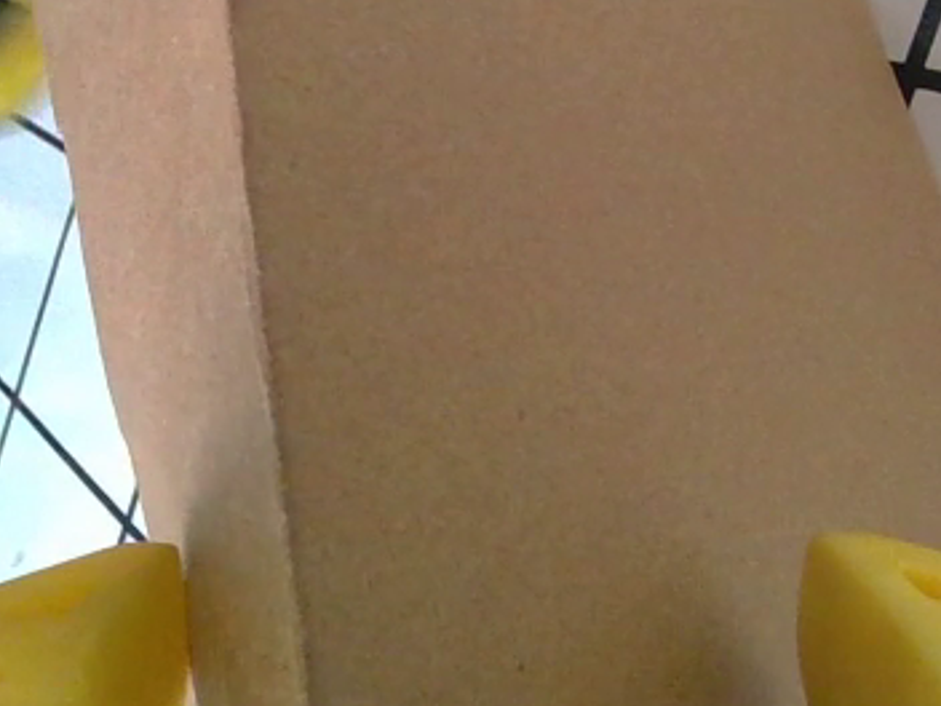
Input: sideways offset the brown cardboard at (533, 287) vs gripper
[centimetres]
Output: 0.4 to the right
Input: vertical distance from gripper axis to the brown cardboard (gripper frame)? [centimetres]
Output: 2.3 up
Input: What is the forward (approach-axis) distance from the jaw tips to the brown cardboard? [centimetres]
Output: 1.5
